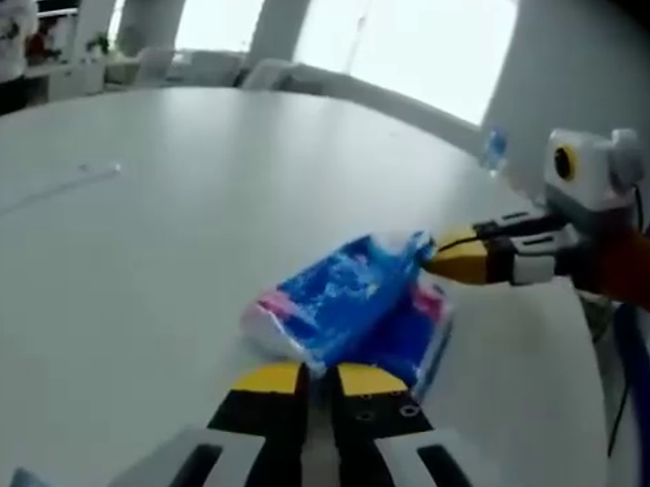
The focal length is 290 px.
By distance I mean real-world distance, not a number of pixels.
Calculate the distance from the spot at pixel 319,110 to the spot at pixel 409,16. 1648 mm
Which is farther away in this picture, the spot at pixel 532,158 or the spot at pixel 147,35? the spot at pixel 147,35
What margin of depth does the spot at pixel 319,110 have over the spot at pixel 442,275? 741 mm
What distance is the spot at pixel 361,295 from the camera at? 154 mm
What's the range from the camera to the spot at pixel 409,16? 1649 mm
